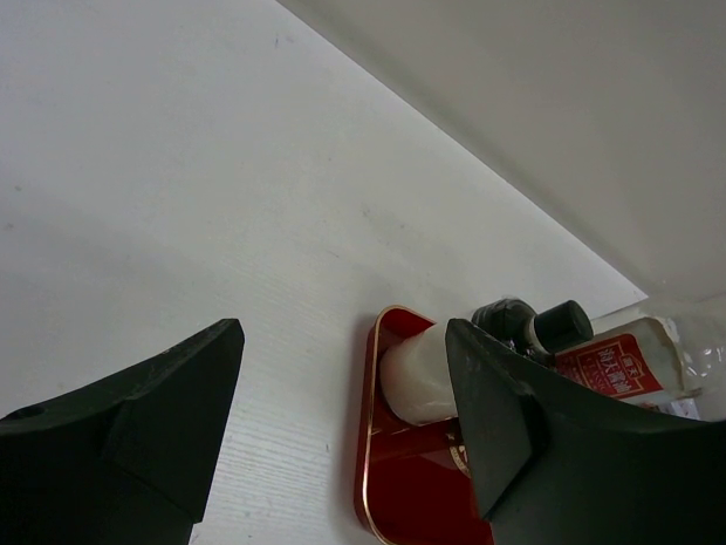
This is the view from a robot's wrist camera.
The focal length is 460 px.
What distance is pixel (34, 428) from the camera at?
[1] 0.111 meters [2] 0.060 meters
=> [2] 0.060 meters
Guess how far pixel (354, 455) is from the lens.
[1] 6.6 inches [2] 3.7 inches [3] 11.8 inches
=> [3] 11.8 inches
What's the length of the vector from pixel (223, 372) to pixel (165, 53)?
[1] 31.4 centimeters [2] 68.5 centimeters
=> [1] 31.4 centimeters
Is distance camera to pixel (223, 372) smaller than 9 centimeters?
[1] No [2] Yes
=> [1] No
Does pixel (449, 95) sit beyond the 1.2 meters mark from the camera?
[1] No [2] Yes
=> [1] No
